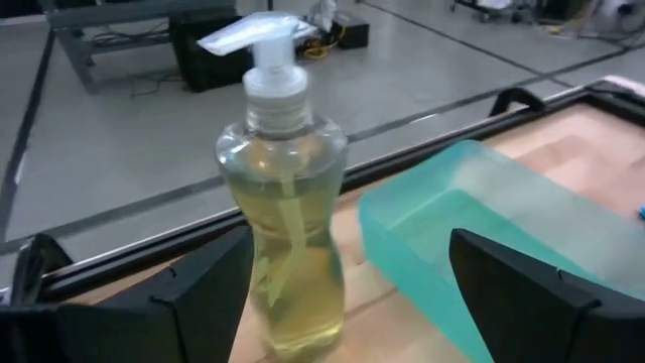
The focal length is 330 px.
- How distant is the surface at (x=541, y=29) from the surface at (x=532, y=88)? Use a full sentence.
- The direct distance between the surface at (x=532, y=88) and the surface at (x=541, y=29) works out to 147.1 centimeters.
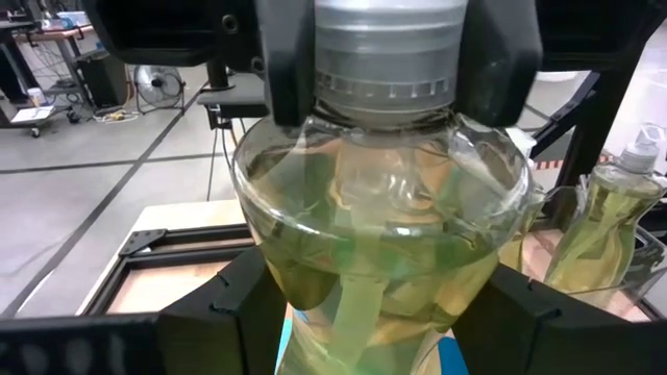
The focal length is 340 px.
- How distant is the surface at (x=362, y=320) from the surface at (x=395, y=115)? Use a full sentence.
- The direct distance between the surface at (x=395, y=115) and the surface at (x=362, y=320) works out to 4.1 centimeters.
